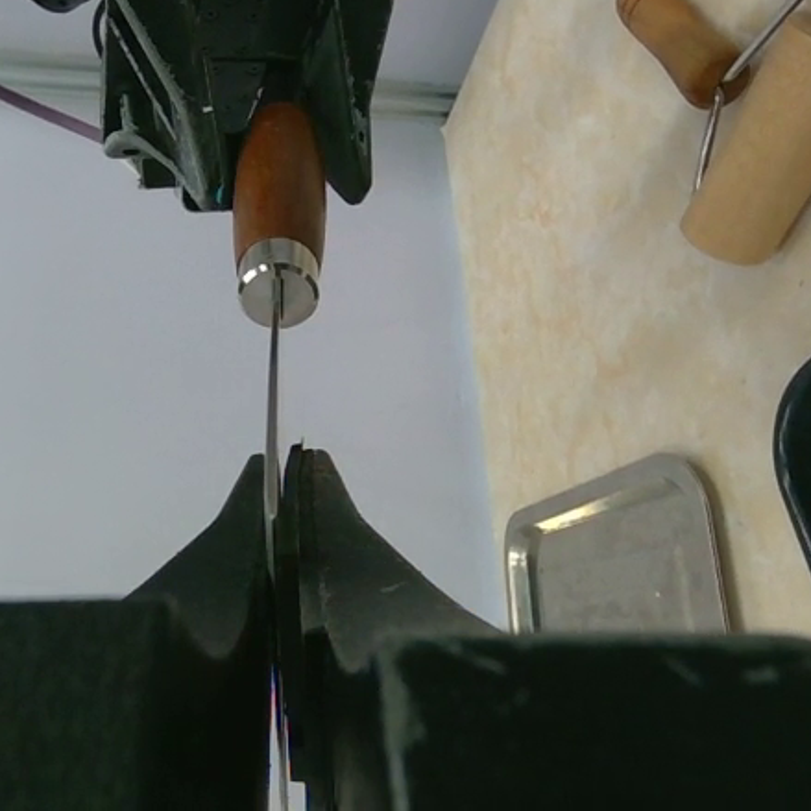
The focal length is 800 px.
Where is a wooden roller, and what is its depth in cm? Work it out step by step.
Location: (691, 48)
Opposite edges: (656, 56), (699, 13)
Span in the image = √((699 − 656)² + (56 − 13)²) = 61 px
Actual span ≈ 2.9 cm
Depth = focal length × actual span ÷ span in the image = 800 × 2.9 ÷ 61 = 38.0 cm
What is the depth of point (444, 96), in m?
0.875
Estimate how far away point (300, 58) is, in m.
0.279
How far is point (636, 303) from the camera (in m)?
0.462
